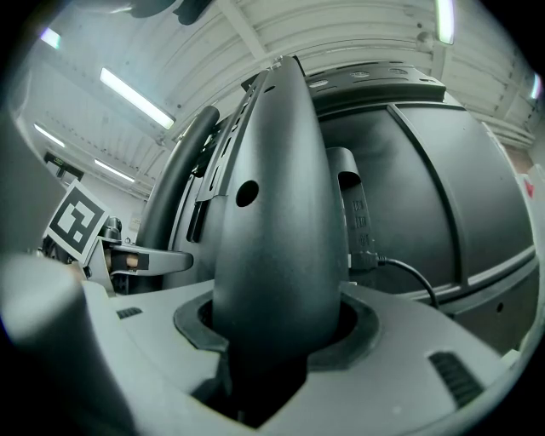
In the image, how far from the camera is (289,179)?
6.7 centimetres

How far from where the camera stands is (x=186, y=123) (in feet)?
4.645

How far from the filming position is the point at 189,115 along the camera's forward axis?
1.308 metres
